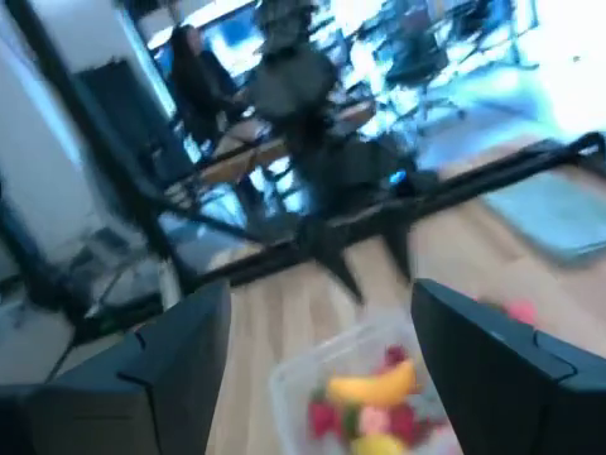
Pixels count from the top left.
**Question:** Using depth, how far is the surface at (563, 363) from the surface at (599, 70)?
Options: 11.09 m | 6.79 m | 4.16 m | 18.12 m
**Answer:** 4.16 m

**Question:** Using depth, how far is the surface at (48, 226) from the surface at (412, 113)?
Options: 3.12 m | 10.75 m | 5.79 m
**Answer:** 3.12 m

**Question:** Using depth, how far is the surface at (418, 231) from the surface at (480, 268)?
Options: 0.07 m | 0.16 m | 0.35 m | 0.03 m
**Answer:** 0.16 m

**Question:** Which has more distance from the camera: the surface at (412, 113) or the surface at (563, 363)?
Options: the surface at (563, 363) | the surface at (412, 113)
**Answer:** the surface at (412, 113)

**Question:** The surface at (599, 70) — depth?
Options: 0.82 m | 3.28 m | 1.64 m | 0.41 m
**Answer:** 3.28 m

